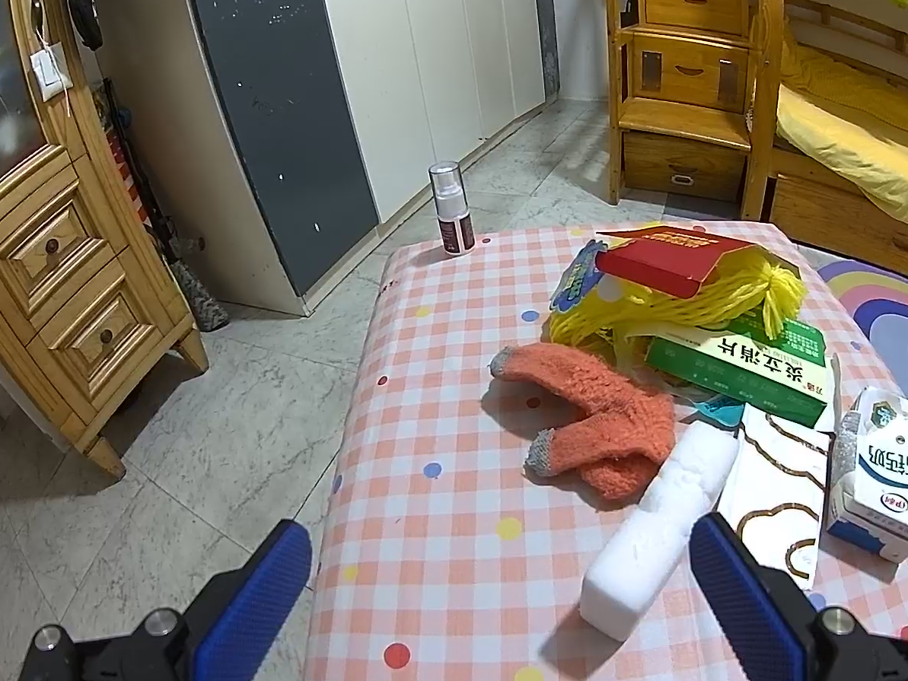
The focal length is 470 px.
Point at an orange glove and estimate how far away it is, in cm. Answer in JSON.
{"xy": [593, 423], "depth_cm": 27.4}
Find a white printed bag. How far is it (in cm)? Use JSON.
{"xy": [779, 499], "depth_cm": 24.4}
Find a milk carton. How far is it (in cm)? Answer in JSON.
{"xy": [882, 472], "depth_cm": 21.8}
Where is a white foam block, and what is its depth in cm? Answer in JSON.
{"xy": [661, 529], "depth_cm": 18.7}
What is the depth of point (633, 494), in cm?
27.4
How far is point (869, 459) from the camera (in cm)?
22.6
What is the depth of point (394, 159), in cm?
130.5
